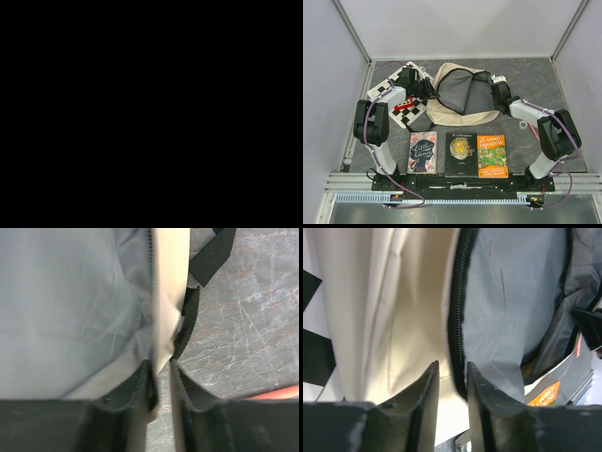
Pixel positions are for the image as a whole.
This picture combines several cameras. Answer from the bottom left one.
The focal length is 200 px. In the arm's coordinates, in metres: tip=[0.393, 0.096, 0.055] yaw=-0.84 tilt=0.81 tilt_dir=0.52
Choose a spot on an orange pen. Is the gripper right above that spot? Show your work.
Orange pen: pixel (292, 390)
Going straight down, the gripper lands at: (151, 355)
Gap right in the image ≈ 0.162 m
Gap up in the image ≈ -0.047 m
Image right, in the arm's axes = (cos(yaw), sin(yaw)) = (cos(-0.84), sin(-0.84)) = (0.667, -0.745)
Image up, in the arm's axes = (-sin(yaw), cos(yaw)) = (0.745, 0.667)
Move = gap right × image right + gap up × image up = 0.162 × (0.667, -0.745) + (-0.047) × (0.745, 0.667) = (0.073, -0.152) m
New position = tip + move = (0.393, 0.096) + (0.073, -0.152) = (0.466, -0.056) m
Distance to move = √(0.073² + (-0.152)²) = 0.169 m
Lined up (within 0.02 m)? 0.169 ≥ 0.02, so no
